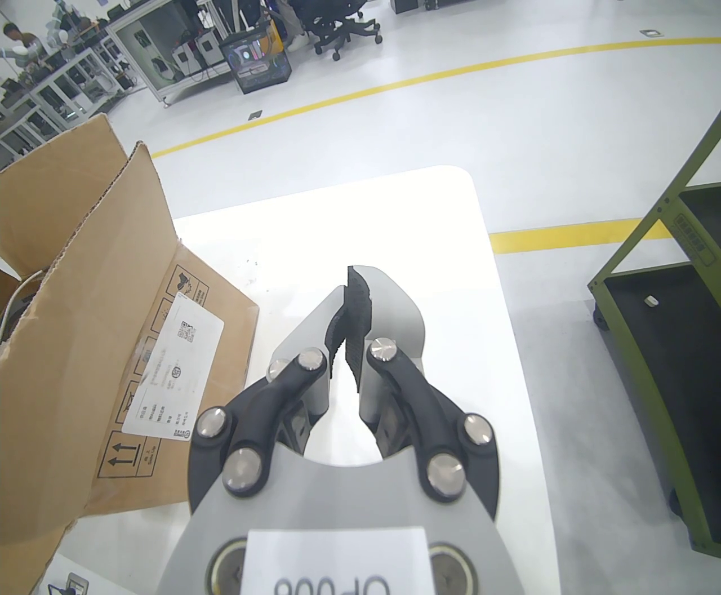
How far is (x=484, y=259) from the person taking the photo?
34.3 cm

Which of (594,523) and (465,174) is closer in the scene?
(465,174)

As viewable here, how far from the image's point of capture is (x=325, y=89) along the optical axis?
2062 millimetres

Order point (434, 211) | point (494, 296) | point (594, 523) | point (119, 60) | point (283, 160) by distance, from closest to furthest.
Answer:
1. point (494, 296)
2. point (434, 211)
3. point (594, 523)
4. point (283, 160)
5. point (119, 60)

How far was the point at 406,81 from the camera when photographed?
71.30 inches

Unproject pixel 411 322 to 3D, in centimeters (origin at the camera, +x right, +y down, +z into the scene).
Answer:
(2.3, 1.3, 10.4)

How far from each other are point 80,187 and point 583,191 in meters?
1.480

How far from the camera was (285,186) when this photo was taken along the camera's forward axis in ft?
5.178

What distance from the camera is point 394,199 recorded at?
442 millimetres

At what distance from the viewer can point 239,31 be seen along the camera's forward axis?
7.430 ft

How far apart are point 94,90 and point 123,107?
62.0 cm

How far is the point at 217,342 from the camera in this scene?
30.6cm

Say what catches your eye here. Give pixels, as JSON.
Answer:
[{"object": "open cardboard box", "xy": [68, 293]}]

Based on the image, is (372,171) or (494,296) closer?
(494,296)

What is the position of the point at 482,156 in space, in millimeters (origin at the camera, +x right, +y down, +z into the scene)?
(639, -636, 1275)

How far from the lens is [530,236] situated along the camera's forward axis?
100.0 centimetres

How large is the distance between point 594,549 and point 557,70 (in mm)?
2249

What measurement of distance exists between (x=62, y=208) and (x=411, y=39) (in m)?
2.866
